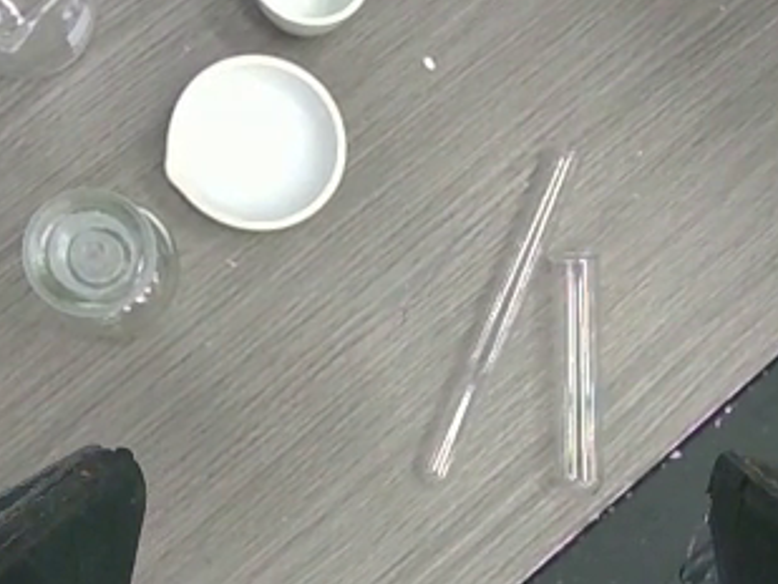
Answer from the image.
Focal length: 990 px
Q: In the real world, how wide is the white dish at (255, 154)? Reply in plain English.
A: The real width of the white dish at (255, 154) is roughly 6.5 cm.
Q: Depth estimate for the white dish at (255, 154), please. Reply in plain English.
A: The estimated depth of the white dish at (255, 154) from the camera is 37.2 cm.
